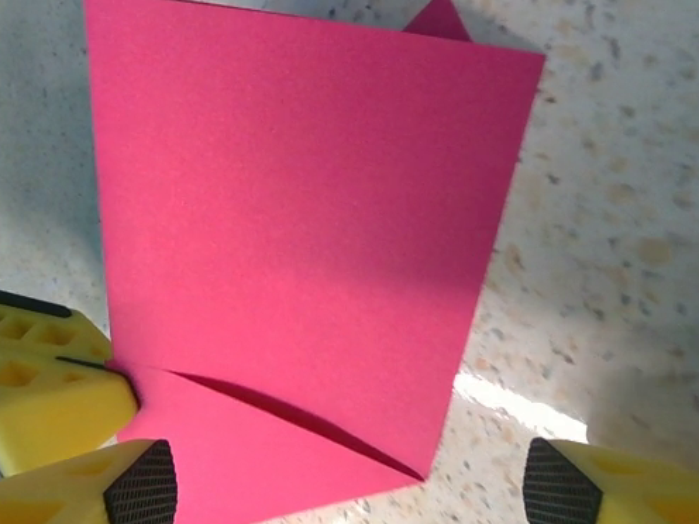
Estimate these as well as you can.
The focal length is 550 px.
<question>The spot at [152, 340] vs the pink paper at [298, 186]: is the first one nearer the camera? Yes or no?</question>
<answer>no</answer>
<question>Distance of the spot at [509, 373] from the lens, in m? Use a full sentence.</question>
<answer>Looking through the camera, the spot at [509, 373] is about 0.108m away.</answer>
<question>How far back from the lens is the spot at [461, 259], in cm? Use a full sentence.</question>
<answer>Along the camera's viewing axis, the spot at [461, 259] is 11.0cm out.</answer>
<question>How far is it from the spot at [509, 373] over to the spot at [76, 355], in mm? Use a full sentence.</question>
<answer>Between the spot at [509, 373] and the spot at [76, 355], the distance is 125mm.</answer>
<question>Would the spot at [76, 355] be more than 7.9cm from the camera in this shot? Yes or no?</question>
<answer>yes</answer>
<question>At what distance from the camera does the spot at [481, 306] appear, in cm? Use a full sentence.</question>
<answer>The camera sees the spot at [481, 306] at a depth of 11.1cm.</answer>
